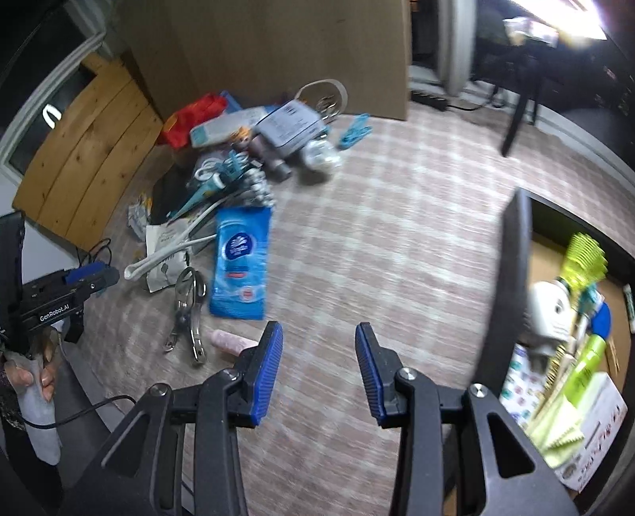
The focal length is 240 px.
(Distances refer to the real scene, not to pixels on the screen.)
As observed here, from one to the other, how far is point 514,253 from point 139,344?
51.0 centimetres

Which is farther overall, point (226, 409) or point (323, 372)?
point (323, 372)

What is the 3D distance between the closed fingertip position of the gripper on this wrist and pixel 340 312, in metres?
0.121

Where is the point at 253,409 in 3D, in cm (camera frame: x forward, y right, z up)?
(6.5, -2.0, -4.5)

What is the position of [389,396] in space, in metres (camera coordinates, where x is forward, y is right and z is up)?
(0.071, 0.024, -0.043)

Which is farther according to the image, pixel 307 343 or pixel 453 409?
pixel 307 343

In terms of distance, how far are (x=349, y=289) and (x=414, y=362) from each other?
101 millimetres

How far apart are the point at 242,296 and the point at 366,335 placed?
19.7cm

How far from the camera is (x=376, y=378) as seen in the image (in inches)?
3.14

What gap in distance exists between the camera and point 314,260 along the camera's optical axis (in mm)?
273

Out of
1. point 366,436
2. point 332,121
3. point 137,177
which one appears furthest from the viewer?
point 137,177

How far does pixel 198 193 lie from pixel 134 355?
27.1 cm

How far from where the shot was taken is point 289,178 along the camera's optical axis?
0.322 meters

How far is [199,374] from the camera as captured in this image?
0.255 metres

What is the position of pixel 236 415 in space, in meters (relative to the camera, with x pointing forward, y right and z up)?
(0.063, -0.025, -0.046)

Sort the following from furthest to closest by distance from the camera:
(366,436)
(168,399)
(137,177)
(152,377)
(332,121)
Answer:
(137,177)
(332,121)
(152,377)
(366,436)
(168,399)

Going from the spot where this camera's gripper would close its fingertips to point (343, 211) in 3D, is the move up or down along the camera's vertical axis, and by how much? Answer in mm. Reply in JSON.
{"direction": "up", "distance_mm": 102}

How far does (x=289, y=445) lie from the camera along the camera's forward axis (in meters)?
0.209

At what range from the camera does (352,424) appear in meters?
0.206

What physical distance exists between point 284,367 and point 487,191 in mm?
329

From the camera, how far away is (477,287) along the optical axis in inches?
8.78

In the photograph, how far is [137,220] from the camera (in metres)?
0.384

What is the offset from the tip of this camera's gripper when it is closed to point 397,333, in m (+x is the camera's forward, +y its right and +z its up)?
(0.099, 0.077, -0.031)

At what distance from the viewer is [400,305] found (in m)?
0.237

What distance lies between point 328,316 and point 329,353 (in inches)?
1.53

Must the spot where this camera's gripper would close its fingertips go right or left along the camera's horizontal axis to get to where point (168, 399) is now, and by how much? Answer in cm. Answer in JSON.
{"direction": "left", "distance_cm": 5.0}
